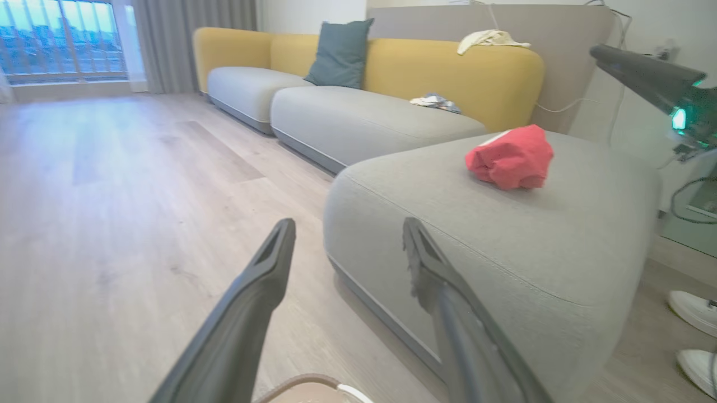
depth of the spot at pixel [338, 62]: 1798 mm.
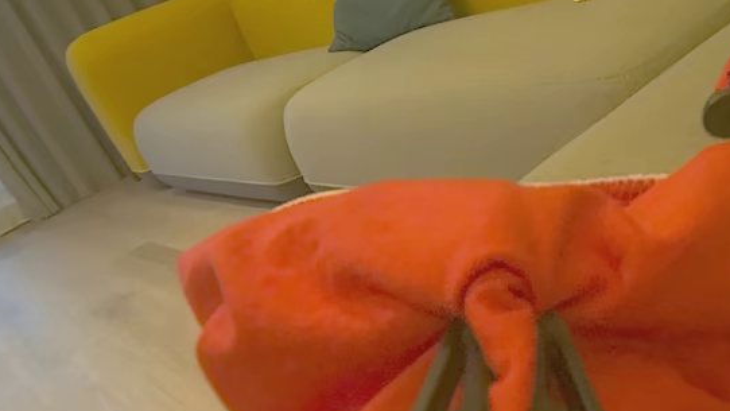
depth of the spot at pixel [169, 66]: 2947 mm.
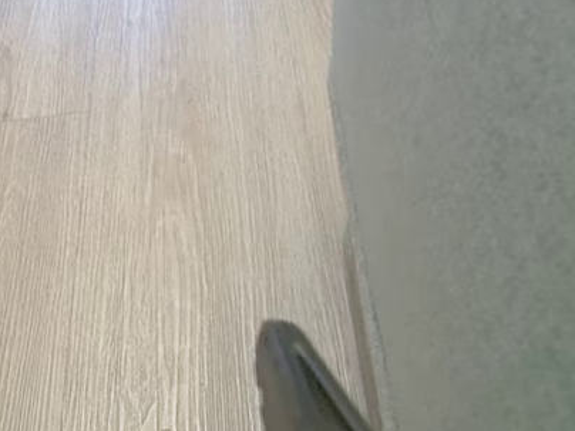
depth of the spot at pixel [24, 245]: 508 mm.
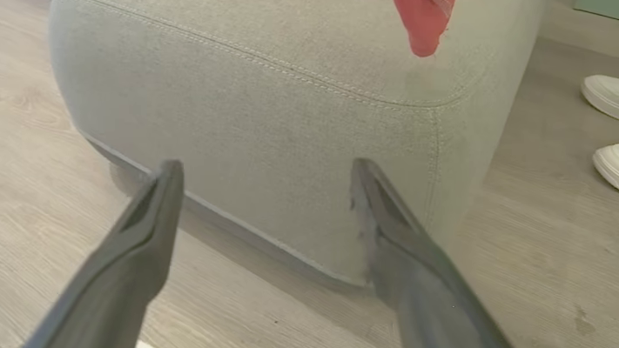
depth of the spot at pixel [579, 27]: 1271 mm.
